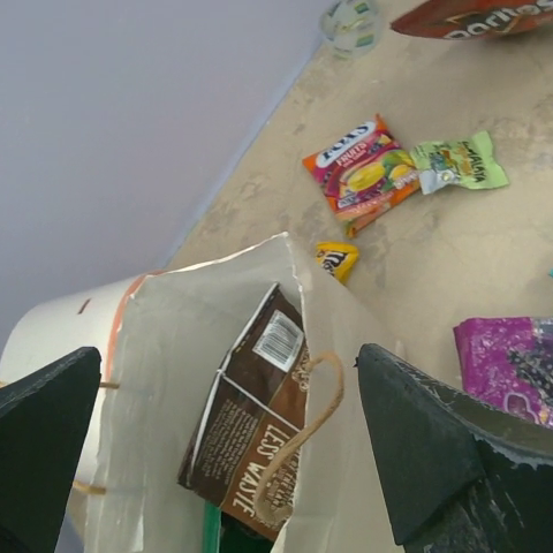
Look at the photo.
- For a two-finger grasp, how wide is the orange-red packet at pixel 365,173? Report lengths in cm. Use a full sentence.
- The width of the orange-red packet at pixel 365,173 is 12.1 centimetres.
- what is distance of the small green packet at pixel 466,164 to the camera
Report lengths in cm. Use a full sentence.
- The small green packet at pixel 466,164 sits 56.0 centimetres from the camera.
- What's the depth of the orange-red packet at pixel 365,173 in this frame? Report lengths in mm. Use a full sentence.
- Relative to the camera, the orange-red packet at pixel 365,173 sits at a depth of 604 millimetres.
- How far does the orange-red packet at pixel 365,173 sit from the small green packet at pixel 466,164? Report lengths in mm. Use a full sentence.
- The distance from the small green packet at pixel 466,164 to the orange-red packet at pixel 365,173 is 124 millimetres.
